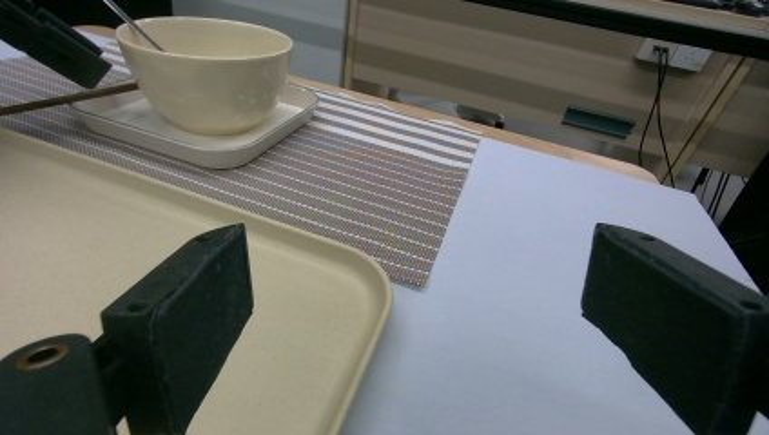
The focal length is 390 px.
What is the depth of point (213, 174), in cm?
26.3
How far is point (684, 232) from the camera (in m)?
0.296
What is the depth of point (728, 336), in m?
0.060
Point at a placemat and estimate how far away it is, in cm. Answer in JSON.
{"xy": [360, 180], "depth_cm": 28.7}
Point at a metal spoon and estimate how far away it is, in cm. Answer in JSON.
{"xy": [129, 22], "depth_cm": 28.4}
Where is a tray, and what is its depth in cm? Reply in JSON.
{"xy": [95, 222], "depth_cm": 20.6}
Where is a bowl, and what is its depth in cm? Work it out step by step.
Location: (213, 82)
Edge pixels: (133, 75), (285, 75)
Size in the image = 285 - 133 = 152 px
Actual size ≈ 10.1 cm
Depth = focal length * actual size / size in the image = 390 * 10.1 / 152 = 25.9 cm
